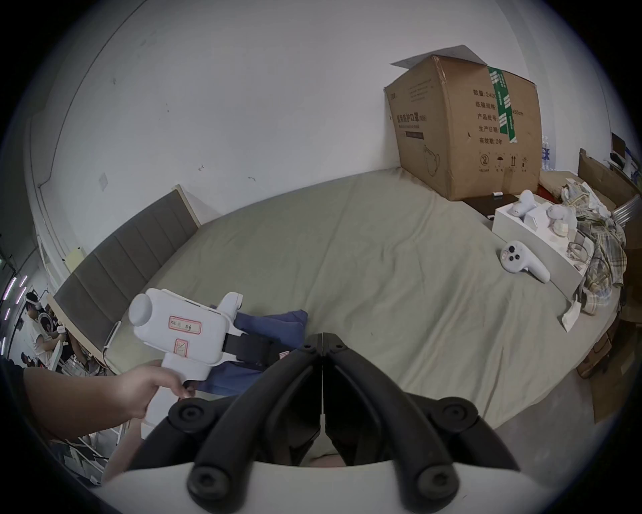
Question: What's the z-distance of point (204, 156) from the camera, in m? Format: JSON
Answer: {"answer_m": 1.007}

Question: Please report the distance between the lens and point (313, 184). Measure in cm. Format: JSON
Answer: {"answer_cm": 112.8}

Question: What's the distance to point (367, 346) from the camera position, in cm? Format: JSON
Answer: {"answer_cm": 26.3}

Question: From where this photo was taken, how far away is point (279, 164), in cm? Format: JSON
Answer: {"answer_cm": 105.7}

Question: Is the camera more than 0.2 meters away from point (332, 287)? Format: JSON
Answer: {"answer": true}

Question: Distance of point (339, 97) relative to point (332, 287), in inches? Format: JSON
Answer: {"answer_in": 41.0}

